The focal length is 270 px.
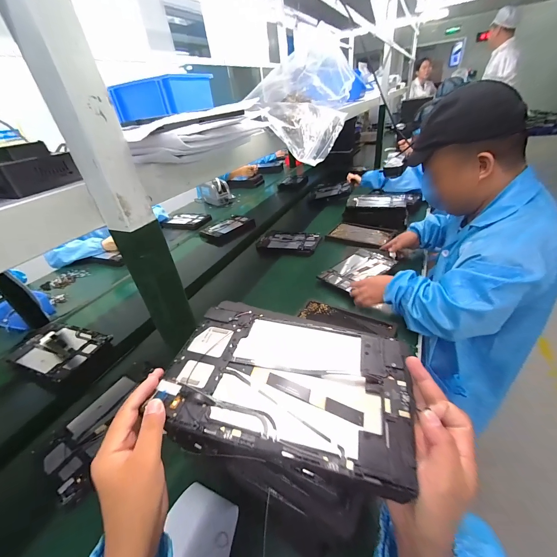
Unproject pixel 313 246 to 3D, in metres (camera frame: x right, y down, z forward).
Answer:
(0.137, -0.124, 1.030)

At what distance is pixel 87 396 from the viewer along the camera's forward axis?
2.073 feet

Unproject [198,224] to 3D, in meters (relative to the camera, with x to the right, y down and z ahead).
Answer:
(-0.411, -0.276, 1.360)

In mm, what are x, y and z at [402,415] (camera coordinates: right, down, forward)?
(111, 122, 237)

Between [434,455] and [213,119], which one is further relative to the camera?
[213,119]

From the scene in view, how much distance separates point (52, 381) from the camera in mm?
634

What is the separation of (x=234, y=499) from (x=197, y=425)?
267mm

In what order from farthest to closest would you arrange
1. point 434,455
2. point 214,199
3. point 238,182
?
point 238,182, point 214,199, point 434,455

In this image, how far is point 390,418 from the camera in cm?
23.6

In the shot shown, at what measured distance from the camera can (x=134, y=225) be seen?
30.9cm

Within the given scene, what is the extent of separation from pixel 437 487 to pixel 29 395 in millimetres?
1022

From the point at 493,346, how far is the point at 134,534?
770 mm

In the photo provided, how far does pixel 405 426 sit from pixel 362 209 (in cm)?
103.9

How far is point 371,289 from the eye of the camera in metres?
0.721

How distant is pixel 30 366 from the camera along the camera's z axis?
26.22 inches

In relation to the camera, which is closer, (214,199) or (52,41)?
(52,41)

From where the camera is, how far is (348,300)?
0.751 metres

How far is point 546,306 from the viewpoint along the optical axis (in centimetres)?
56.4

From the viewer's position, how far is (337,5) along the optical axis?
0.691 metres

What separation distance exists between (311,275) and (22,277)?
1.193 metres

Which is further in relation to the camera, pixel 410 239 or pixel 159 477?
pixel 410 239

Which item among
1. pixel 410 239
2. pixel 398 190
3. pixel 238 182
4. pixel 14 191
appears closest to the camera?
pixel 14 191

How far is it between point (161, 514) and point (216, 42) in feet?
6.152
